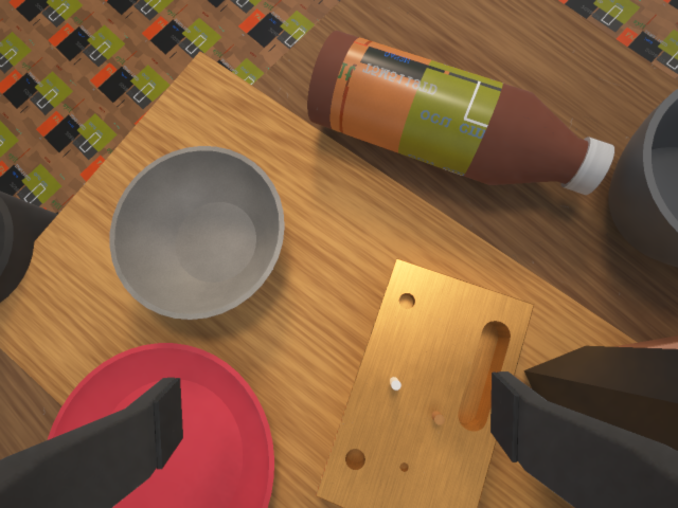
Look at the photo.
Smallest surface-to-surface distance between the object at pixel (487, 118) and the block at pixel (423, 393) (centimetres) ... 6.1
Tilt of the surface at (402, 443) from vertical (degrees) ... 90
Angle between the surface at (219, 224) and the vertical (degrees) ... 90
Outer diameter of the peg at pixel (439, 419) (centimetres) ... 0.5
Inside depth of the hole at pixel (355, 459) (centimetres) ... 1.3
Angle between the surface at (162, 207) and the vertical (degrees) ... 40
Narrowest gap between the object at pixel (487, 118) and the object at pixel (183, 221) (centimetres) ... 4.5
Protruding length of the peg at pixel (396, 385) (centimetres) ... 1.7
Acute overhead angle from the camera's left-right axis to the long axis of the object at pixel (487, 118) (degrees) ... 23
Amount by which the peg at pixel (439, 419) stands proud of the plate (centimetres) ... 1.0
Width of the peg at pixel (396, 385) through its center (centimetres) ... 0.5
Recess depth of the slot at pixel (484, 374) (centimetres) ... 2.1
